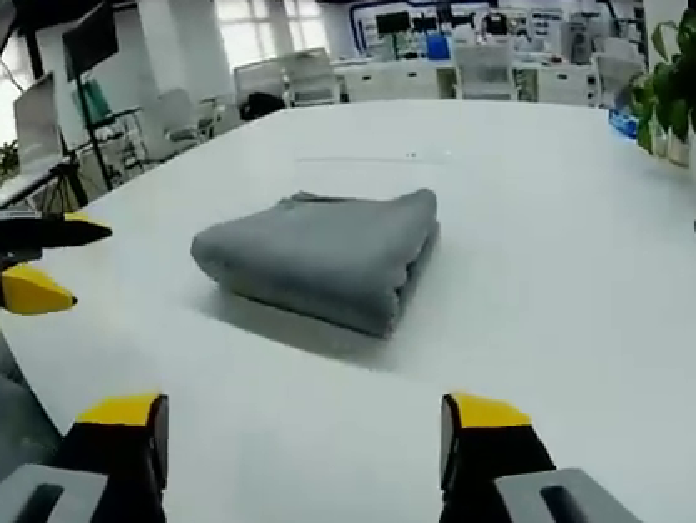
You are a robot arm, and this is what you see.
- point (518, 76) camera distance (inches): 86.0
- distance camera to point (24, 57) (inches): 96.8
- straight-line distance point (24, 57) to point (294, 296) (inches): 206.1
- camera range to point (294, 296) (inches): 10.3
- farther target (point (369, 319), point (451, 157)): point (451, 157)
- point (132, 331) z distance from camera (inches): 11.1
